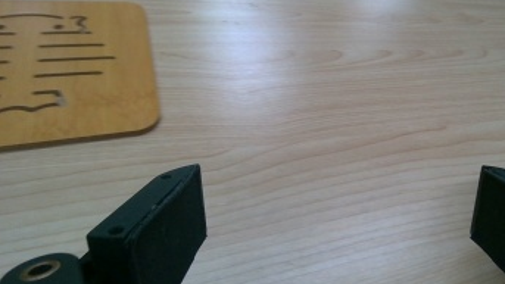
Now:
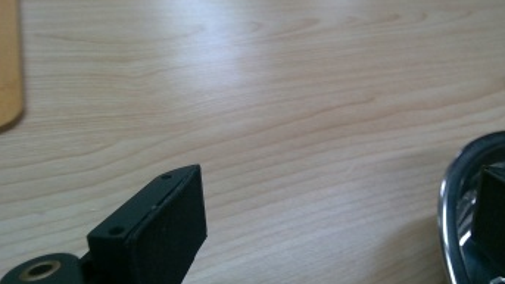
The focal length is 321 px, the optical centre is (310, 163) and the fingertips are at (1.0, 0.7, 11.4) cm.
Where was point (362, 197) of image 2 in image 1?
[442, 215]
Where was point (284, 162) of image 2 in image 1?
[371, 178]
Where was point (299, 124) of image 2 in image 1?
[382, 145]
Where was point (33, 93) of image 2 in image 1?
[164, 102]
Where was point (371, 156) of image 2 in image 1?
[449, 179]
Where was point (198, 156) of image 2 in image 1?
[299, 166]
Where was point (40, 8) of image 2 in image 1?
[162, 30]
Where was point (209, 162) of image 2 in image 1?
[309, 172]
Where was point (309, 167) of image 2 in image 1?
[394, 183]
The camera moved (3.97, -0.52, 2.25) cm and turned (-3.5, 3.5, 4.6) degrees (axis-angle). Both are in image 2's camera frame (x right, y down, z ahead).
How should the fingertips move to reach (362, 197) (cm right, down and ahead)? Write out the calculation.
Same point in image 1: (442, 215)
Lens distortion: small
With the camera's turn undone = (442, 215) rotated by (3.5, -3.5, -4.6) degrees = (422, 184)
Disparity in x = 422 − 362 = 60 px
Pixels from centre = 422 − 310 = 112 px
Depth = (focal length × move right − pixels from centre × move ahead) / disparity = (321 × 3.97 − 112 × 2.25) / 60 = (1274.37 − 252) / 60 = 1022.37 / 60 = 17.0 cm
Right of the camera = (x − centre x) × depth / focal length = (362 − 310) × 17.0 / 321 = 2.8 cm
Down from the camera = (y − centre y) × depth / focal length = (197 − 163) × 17.0 / 321 = 1.8 cm
From the fingertips = (right, down, depth) − fingertips = (2.8, 1.8, 17.0) − (1.0, 0.7, 11.4) = (1.8, 1.1, 5.6) cm
Between the fingers? no
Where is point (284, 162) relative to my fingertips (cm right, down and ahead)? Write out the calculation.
Same point in image 1: (371, 178)
Lens distortion: small
With the camera's turn undone = (371, 178) rotated by (3.5, -3.5, -4.6) degrees = (351, 154)
Disparity in x = 351 − 284 = 67 px
Pixels from centre = 351 − 310 = 41 px
Depth = (focal length × move right − pixels from centre × move ahead) / disparity = (321 × 3.97 − 41 × 2.25) / 67 = (1274.37 − 92.25) / 67 = 1182.12 / 67 = 17.6 cm
Right of the camera = (x − centre x) × depth / focal length = (284 − 310) × 17.6 / 321 = -1.4 cm
Down from the camera = (y − centre y) × depth / focal length = (162 − 163) × 17.6 / 321 = -0.1 cm
From the fingertips = (right, down, depth) − fingertips = (-1.4, -0.1, 17.6) − (1.0, 0.7, 11.4) = (-2.4, -0.8, 6.2) cm
Between the fingers? no
